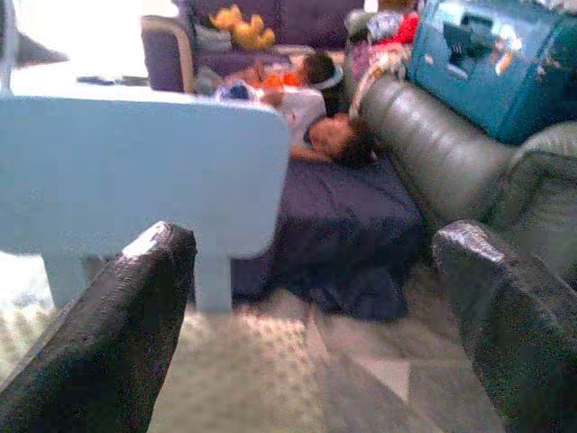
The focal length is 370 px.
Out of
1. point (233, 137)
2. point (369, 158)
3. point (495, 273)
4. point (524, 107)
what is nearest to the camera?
point (495, 273)

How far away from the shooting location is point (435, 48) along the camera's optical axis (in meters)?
1.055

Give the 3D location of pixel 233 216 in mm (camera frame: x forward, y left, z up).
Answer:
(440, 66, -5)

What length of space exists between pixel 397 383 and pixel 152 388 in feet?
2.854

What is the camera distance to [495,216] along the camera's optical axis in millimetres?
788

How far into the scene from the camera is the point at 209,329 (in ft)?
1.425

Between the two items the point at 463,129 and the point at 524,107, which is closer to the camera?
the point at 524,107

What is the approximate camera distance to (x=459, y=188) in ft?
2.733

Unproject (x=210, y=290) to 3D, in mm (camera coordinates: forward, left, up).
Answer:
(486, 104, -102)

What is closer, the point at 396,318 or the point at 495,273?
the point at 495,273

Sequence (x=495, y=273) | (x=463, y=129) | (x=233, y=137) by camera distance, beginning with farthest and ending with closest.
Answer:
(x=463, y=129), (x=233, y=137), (x=495, y=273)

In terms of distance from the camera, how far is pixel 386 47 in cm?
139.6

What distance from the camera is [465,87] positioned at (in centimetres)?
93.3

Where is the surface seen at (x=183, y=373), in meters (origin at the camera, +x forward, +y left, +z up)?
(0.379, 0.109, -0.166)

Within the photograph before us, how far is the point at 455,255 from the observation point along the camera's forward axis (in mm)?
93

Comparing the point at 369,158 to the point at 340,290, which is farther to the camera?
the point at 369,158

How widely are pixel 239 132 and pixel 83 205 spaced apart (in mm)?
196

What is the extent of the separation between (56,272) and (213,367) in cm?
23.6

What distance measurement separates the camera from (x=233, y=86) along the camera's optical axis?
1.177 meters

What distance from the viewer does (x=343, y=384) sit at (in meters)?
0.814

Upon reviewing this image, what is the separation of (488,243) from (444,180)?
0.865 meters

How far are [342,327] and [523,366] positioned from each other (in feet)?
2.936

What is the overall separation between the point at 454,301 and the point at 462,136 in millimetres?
898
